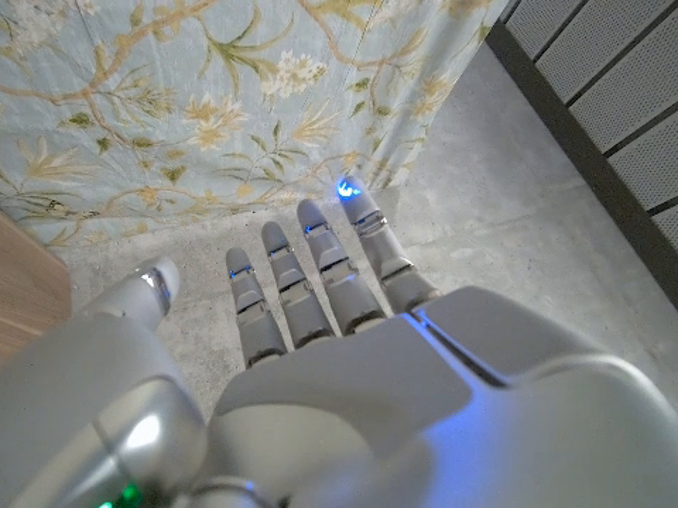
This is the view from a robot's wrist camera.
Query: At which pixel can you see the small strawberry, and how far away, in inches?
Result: no small strawberry in this image
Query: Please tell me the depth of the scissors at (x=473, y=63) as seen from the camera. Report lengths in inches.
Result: not in this picture
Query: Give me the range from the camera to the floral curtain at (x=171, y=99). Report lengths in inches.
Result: 16.7 inches
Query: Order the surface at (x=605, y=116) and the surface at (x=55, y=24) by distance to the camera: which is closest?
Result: the surface at (x=55, y=24)
